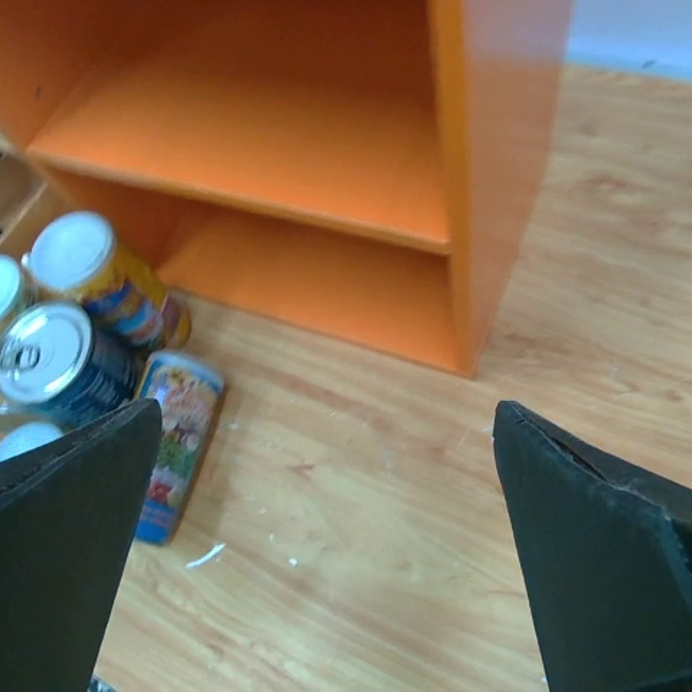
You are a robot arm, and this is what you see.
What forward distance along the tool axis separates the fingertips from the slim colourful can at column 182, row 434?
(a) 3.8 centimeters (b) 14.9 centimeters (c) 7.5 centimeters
b
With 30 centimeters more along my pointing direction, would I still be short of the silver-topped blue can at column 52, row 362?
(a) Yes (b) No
b
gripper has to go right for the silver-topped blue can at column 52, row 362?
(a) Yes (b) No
b
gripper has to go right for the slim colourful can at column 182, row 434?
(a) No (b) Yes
a
